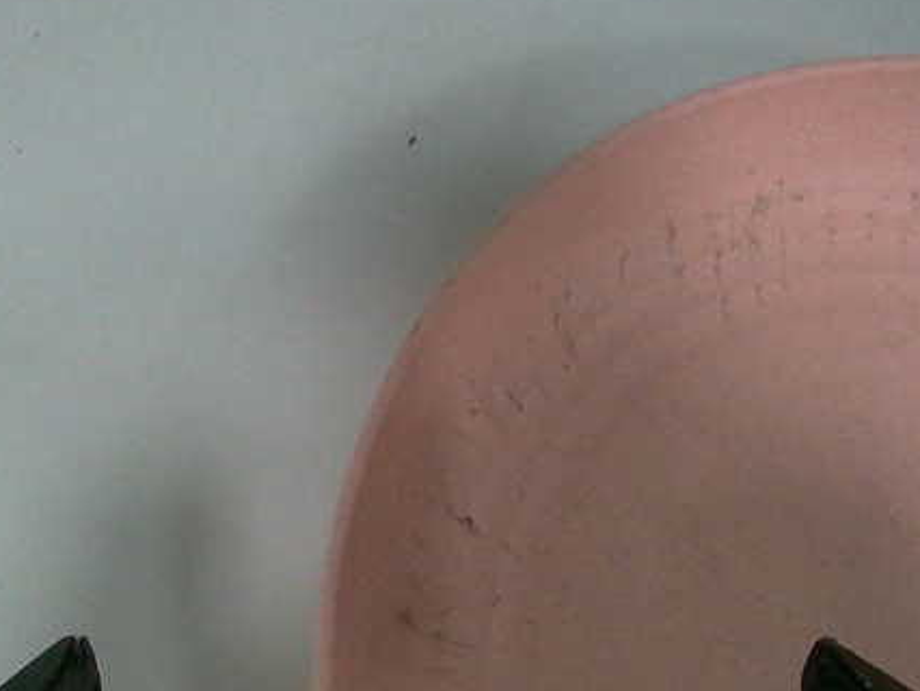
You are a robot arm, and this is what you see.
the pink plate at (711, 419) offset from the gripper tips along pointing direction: 0.072 m.
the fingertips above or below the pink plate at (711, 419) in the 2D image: Below.
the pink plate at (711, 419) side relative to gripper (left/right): Right.
